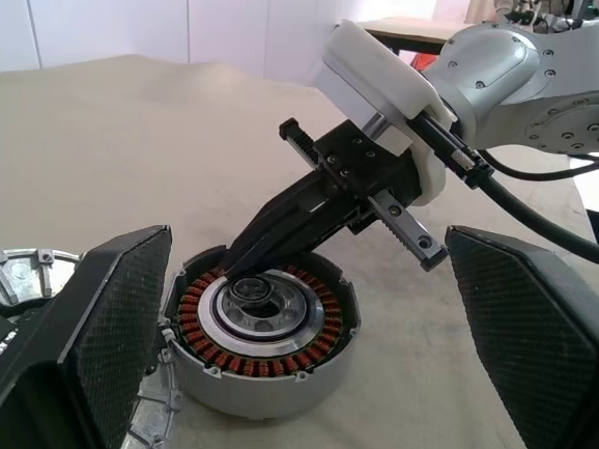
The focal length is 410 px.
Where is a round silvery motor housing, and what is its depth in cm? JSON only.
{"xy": [261, 347], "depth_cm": 14.9}
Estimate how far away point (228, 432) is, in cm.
14.6
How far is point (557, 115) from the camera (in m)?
0.204
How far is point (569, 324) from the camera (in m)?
0.061
